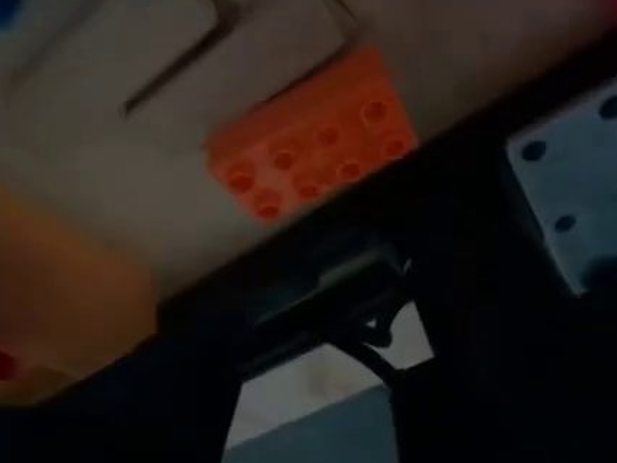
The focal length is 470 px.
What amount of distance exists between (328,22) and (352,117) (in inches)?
1.19

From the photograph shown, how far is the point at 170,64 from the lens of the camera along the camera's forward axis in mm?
149

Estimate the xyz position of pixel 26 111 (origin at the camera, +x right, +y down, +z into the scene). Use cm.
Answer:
(-9.3, -4.0, 15.7)

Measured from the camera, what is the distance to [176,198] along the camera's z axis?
205 mm

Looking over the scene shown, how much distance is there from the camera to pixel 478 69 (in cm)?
17.7

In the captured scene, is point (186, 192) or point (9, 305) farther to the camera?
point (186, 192)

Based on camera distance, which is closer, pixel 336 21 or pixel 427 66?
pixel 336 21

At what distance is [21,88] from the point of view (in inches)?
5.88

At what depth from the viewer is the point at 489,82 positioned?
182 mm

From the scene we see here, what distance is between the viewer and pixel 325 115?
14.5 centimetres

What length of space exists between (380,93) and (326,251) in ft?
0.299

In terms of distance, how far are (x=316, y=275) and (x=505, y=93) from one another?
0.113m

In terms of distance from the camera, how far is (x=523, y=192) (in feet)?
0.611

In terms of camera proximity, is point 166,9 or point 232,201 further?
point 232,201

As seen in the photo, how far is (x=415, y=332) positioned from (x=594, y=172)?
156 millimetres

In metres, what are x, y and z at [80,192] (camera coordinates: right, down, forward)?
(-0.094, -0.016, 0.196)

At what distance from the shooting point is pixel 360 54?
0.150 m

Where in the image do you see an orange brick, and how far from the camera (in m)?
[316, 150], 0.153 m
